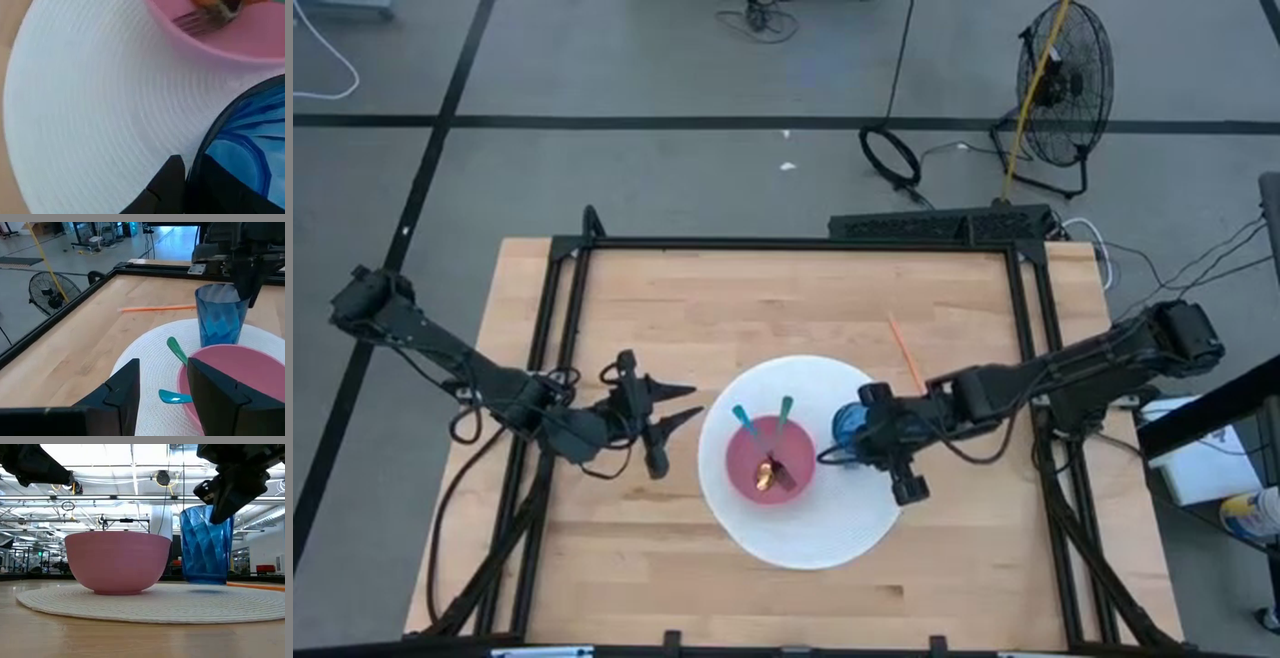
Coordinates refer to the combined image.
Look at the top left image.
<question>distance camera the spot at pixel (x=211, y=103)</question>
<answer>0.216 m.</answer>
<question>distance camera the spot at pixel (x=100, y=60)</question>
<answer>0.227 m.</answer>
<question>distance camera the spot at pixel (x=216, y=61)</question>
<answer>0.164 m.</answer>
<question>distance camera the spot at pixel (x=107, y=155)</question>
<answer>0.207 m.</answer>
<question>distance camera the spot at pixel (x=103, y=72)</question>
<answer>0.224 m.</answer>
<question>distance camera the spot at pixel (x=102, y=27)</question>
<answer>0.234 m.</answer>
